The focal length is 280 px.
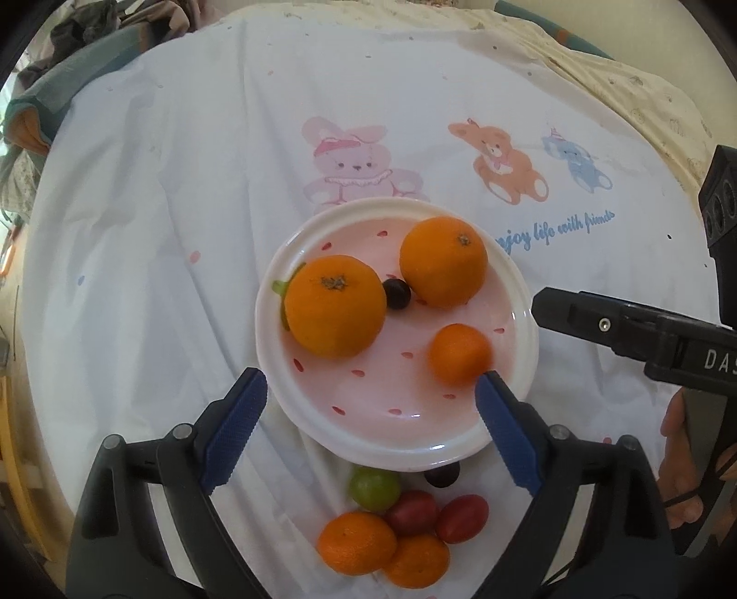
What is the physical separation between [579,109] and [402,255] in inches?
24.64

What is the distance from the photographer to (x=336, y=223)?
21.2 cm

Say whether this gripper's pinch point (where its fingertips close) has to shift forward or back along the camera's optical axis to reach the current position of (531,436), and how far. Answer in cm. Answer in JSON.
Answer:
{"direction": "back", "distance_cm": 6.5}

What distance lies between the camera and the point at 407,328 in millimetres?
203

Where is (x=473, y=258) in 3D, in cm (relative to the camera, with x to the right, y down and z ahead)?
(6.7, -2.4, 17.7)

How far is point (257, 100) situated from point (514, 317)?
0.360 meters

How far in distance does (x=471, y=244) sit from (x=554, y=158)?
270mm

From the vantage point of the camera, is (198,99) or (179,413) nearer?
(179,413)

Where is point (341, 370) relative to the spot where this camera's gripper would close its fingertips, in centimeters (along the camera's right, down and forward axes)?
(-1.9, 1.5, 5.4)

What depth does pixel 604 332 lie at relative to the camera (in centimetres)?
8.5

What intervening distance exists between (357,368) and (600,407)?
221 millimetres

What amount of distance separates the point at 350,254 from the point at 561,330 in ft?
0.512

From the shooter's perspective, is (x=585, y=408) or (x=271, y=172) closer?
(x=585, y=408)

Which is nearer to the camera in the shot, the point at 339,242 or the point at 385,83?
the point at 339,242

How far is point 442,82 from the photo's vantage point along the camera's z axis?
339 mm

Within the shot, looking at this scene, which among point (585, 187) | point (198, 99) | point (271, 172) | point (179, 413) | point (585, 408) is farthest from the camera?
point (585, 187)

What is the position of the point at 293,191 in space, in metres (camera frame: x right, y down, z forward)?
(-0.067, -0.090, 0.230)

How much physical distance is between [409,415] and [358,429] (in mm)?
37

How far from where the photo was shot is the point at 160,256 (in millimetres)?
179

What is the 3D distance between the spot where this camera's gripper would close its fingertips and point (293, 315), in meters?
0.058

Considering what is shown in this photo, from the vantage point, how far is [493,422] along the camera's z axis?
8.8 centimetres

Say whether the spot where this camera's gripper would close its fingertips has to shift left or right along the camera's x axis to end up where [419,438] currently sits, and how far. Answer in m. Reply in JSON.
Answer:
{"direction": "right", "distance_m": 0.031}

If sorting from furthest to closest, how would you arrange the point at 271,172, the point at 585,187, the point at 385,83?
the point at 385,83 → the point at 585,187 → the point at 271,172

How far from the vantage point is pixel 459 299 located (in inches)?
7.37

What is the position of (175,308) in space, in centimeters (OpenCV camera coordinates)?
(-13.8, 0.9, 16.7)

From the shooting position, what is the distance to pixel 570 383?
0.184m

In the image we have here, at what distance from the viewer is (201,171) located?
0.721ft
